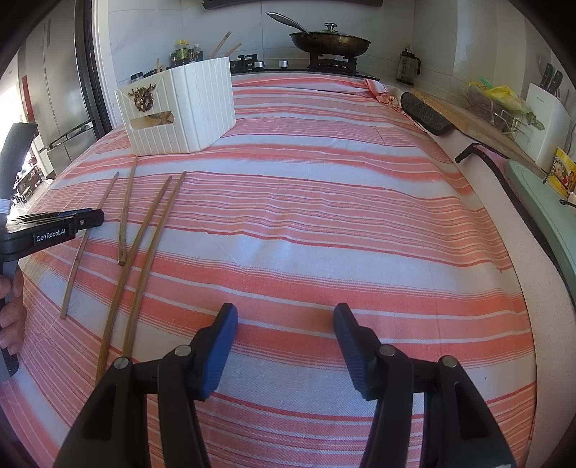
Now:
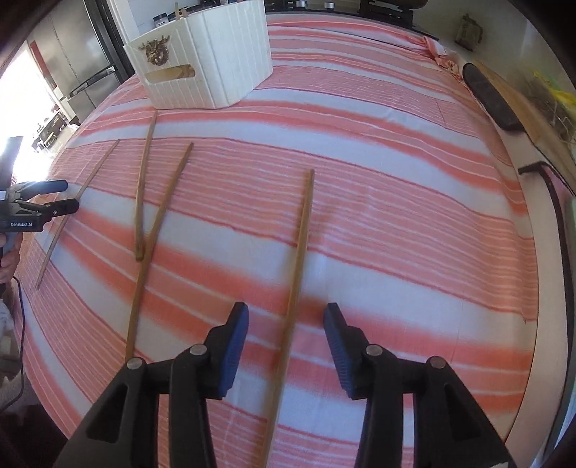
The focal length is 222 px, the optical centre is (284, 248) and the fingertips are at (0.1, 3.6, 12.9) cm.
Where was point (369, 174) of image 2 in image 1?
[320, 184]
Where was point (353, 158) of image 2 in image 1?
[306, 175]
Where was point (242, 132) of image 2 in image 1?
[212, 166]
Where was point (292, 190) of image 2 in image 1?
[257, 201]
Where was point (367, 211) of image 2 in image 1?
[322, 209]
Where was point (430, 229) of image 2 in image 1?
[383, 214]
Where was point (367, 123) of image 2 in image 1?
[316, 151]
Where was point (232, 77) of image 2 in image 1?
[203, 125]
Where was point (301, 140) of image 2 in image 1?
[262, 168]
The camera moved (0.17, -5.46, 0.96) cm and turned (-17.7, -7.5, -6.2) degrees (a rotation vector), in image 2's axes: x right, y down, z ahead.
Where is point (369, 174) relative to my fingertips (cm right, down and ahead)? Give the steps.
Same point in image 1: (320, 184)
Lens distortion: small
Corrected for the turn = (320, 184) rotated by (17.7, 7.5, 6.2) degrees = (371, 103)
Shift in y = 103 - 174 = -71 px
Pixels from centre = 103 - 248 = -145 px
Depth = (focal length * move down - pixels from centre * move ahead) / shift = (222 * (-5.46) - (-145) * 0.96) / (-71) = (-1212.12 - (-139.2)) / (-71) = -1072.92 / (-71) = 15.1 cm
Right of the camera ~ 6.4 cm
Down from the camera ~ -5.6 cm
From the fingertips = (right, down, depth) - fingertips = (6.4, -5.6, 15.1) - (0.1, 3.6, 12.9) = (6.3, -9.2, 2.2) cm
Would the fingertips close on that exact spot? no
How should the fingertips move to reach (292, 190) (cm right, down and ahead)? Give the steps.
Same point in image 1: (257, 201)
Lens distortion: small
Corrected for the turn = (257, 201) rotated by (17.7, 7.5, 6.2) degrees = (295, 121)
Shift in y = 121 - 190 = -69 px
Pixels from centre = 121 - 248 = -127 px
Depth = (focal length * move down - pixels from centre * move ahead) / shift = (222 * (-5.46) - (-127) * 0.96) / (-69) = (-1212.12 - (-121.92)) / (-69) = -1090.2 / (-69) = 15.8 cm
Right of the camera ~ 0.6 cm
Down from the camera ~ -4.3 cm
From the fingertips = (right, down, depth) - fingertips = (0.6, -4.3, 15.8) - (0.1, 3.6, 12.9) = (0.5, -7.9, 2.9) cm
Would the fingertips close on that exact spot? no
